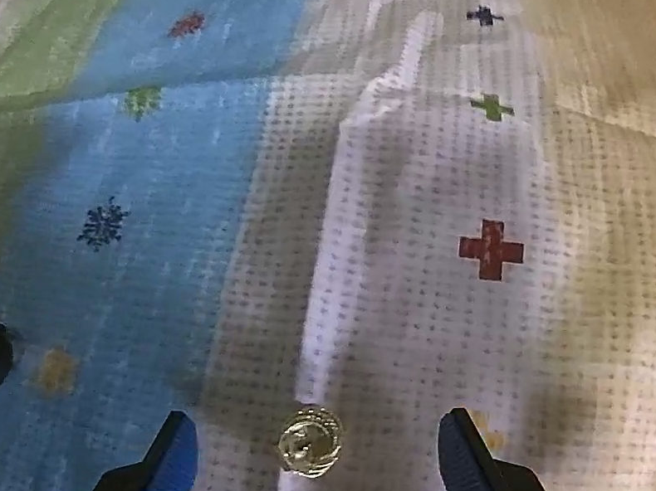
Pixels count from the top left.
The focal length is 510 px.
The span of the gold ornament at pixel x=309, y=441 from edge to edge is 1.7 cm.
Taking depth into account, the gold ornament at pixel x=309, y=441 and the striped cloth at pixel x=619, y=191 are 13.1 cm apart.
